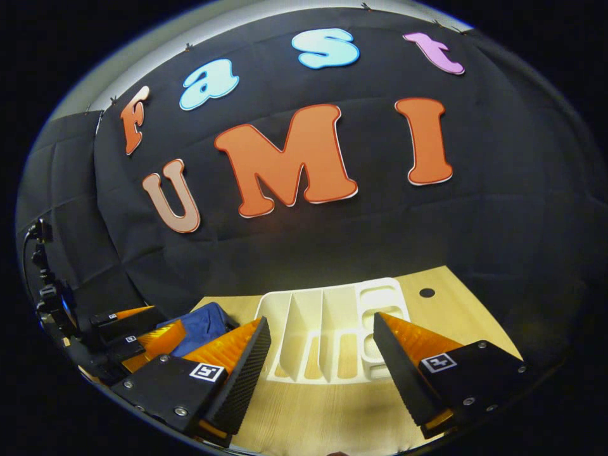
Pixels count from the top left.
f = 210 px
how much deeper in the frame is the point at (197, 307) than the point at (323, 169)
Use centimetres. Just the number.
=> 26.8
How long would a straight line from the point at (237, 266) to the point at (292, 258) be, in centimetres? Just the number.
=> 21.1
I want to know how far the point at (377, 223) is from the point at (401, 160). Use centimetres. Just the number.
=> 21.9
